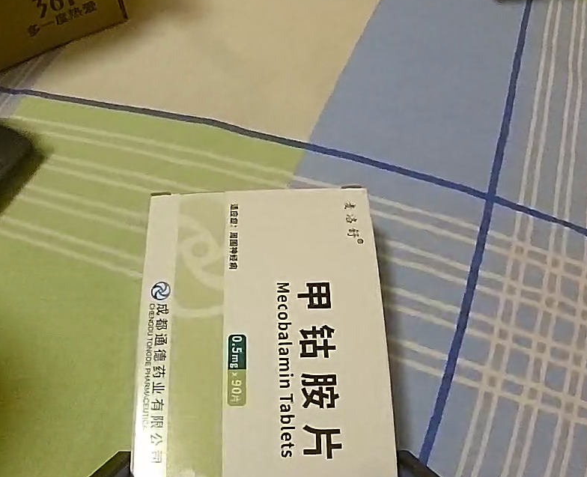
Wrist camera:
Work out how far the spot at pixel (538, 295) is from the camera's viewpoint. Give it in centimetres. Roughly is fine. 19 cm
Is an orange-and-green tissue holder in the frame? no
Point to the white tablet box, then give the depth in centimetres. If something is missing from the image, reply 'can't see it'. (265, 395), 13 cm
